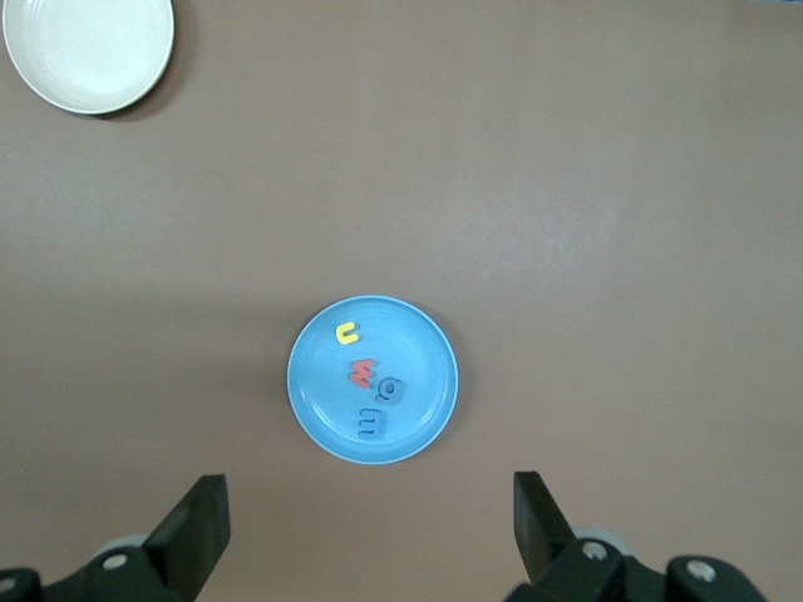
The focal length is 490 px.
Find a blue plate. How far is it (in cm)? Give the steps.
Location: (372, 370)
Endpoints: (287, 380), (457, 380)
Size in the image = 457 − 287 = 170 px
True size ≈ 19.6 cm
Depth = focal length × true size / size in the image = 490 × 19.6 / 170 = 56.5 cm
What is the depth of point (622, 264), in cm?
55.9
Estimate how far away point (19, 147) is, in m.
0.584
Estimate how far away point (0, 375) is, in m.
0.604
